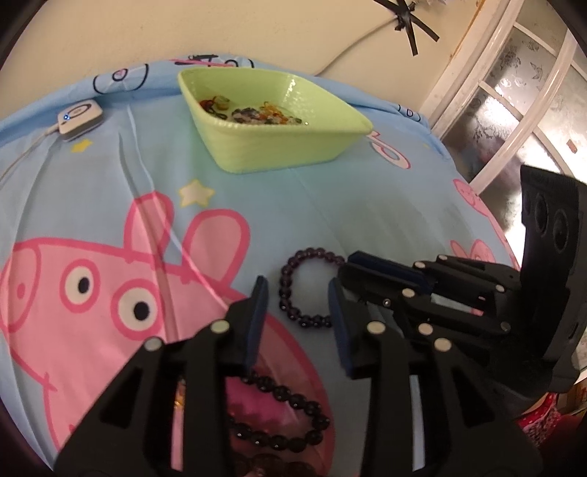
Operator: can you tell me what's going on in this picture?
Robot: a black robot gripper is reaching over a table with a blue and pink cartoon cloth, where there are some dark beaded strands and a light green container with more beaded things inside.
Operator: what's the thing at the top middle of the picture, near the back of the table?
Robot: a light green plastic basket
Operator: what is distance of the blue cartoon-pig cloth located at 110,205 to the camera
(Unit: m) Just the number.
Robot: 0.120
Operator: The spot at 107,199 from the light green basket located at 275,150, distance? (Unit: m) Just the number.
Robot: 0.135
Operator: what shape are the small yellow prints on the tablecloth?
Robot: they're shaped like stars.
